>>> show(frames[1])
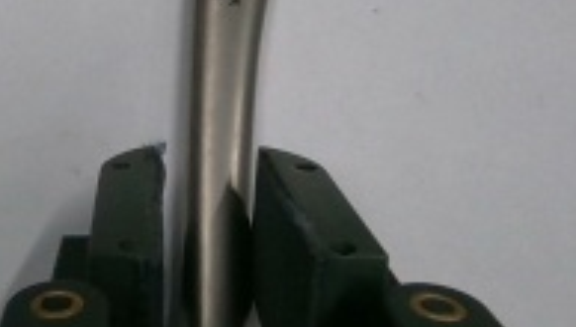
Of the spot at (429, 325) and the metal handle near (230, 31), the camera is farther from the metal handle near (230, 31).
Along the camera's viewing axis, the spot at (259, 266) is 3.6 inches out.
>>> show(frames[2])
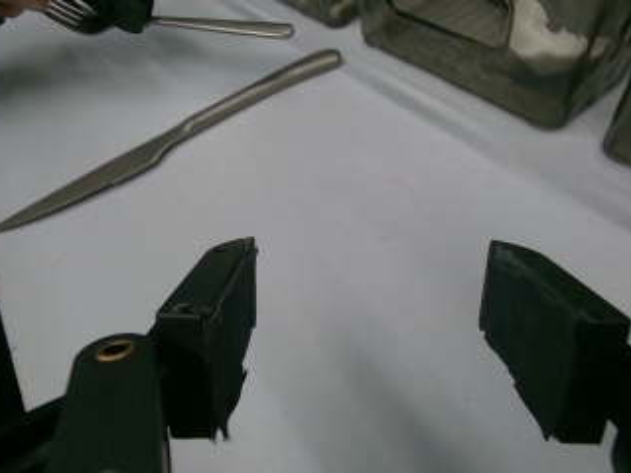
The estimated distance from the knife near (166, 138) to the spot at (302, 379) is 6.8 inches.
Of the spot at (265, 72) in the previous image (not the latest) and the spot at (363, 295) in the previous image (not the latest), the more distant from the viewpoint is the spot at (265, 72) in the previous image (not the latest).
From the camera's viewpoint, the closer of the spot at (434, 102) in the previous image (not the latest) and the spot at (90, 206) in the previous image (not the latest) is the spot at (90, 206) in the previous image (not the latest).
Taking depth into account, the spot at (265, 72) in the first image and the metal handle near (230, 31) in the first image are 0.5 inches apart.
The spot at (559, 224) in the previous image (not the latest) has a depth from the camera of 5.2 inches.
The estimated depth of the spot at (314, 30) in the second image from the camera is 12.4 inches.
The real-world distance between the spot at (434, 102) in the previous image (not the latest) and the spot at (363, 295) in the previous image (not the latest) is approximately 2.8 inches.
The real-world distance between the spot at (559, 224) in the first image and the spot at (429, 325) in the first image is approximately 2.8 inches.
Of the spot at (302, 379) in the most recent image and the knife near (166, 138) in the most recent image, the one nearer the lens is the spot at (302, 379) in the most recent image.
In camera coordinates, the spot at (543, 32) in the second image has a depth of 7.1 inches.
